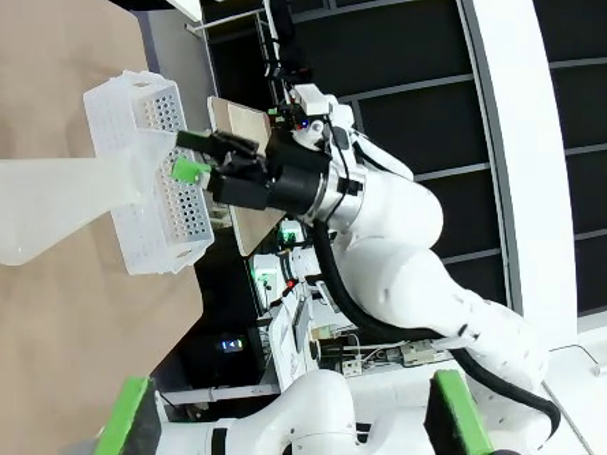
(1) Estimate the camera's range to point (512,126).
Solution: 4.104 metres
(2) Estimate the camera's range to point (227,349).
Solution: 2.741 metres
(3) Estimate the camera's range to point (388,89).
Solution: 4.489 metres
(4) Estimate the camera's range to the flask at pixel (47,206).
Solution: 0.506 metres
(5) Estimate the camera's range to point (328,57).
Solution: 4.537 metres
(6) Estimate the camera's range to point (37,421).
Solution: 0.408 metres
